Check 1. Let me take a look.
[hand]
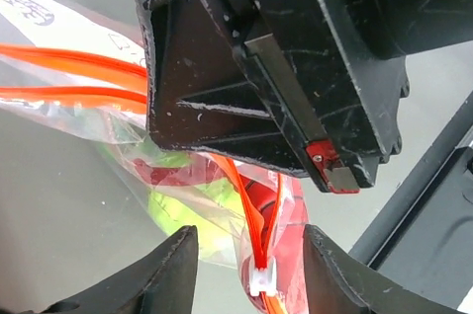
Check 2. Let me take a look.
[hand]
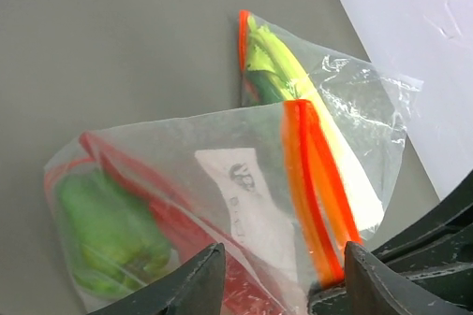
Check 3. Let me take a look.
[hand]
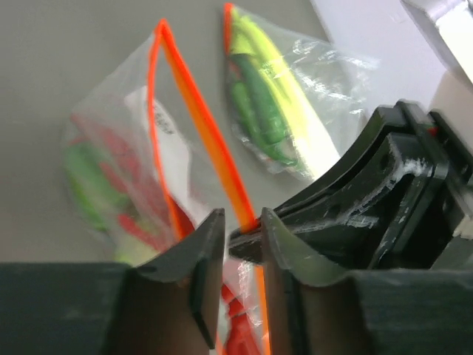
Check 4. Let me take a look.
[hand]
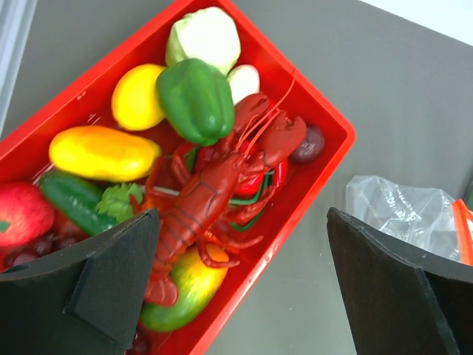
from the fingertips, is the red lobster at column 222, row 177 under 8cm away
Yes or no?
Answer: No
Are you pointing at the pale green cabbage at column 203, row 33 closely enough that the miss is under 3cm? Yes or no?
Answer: No
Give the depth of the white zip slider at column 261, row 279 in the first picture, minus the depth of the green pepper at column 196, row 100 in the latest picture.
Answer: -13.4cm
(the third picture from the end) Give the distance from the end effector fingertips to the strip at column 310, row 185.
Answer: 3.2cm
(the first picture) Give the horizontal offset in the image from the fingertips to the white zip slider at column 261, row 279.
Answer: Right: 0.5cm
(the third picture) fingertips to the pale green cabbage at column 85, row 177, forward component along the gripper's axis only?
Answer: 12.3cm
